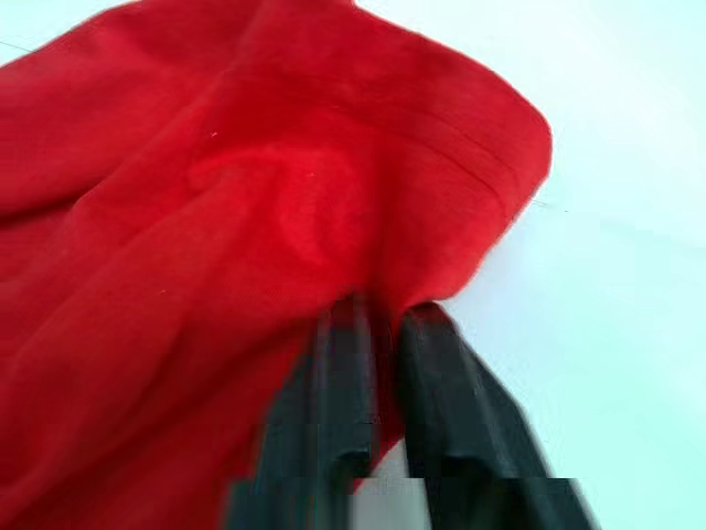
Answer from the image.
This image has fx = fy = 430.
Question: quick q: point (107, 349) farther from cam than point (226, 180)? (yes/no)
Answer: no

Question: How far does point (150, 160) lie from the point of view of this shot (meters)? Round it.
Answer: about 0.11 m

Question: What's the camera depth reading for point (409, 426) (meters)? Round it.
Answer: about 0.07 m

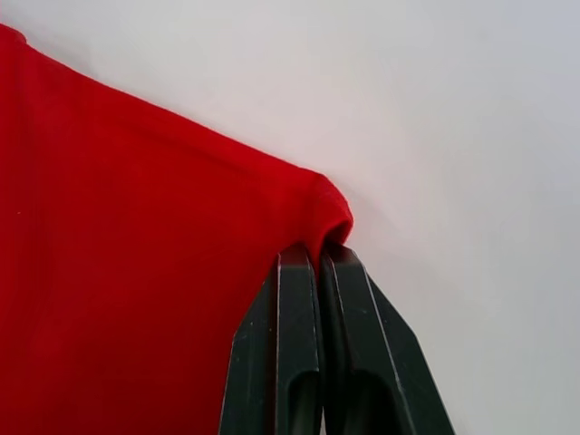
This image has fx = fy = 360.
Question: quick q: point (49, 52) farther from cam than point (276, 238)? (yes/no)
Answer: yes

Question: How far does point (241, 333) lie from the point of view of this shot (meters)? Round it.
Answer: about 0.06 m

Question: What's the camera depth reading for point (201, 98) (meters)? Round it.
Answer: about 0.13 m

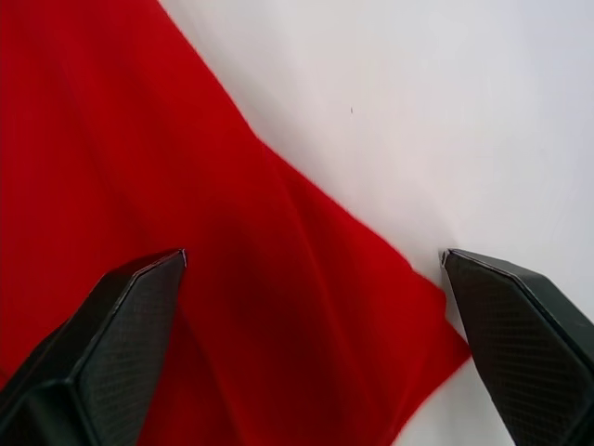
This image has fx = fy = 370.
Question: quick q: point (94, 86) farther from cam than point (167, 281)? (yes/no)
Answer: yes

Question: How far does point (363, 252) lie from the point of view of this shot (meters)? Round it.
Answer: about 0.10 m

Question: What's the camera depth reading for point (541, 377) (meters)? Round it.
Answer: about 0.06 m

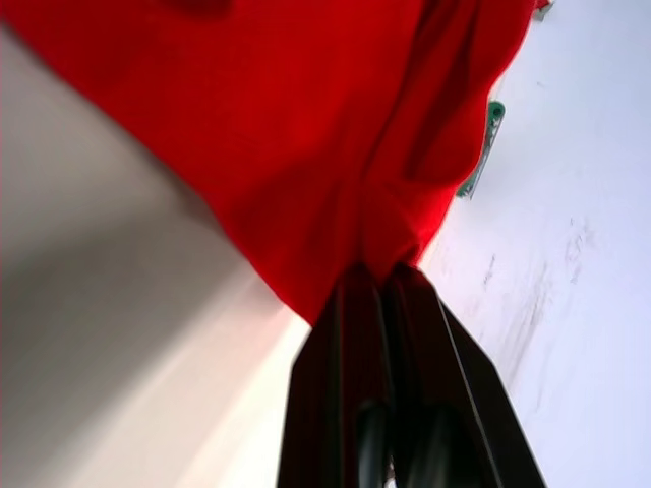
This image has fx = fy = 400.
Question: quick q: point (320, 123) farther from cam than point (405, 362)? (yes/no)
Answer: yes

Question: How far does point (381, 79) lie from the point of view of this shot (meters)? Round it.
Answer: about 0.12 m

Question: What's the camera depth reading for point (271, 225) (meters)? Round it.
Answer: about 0.10 m

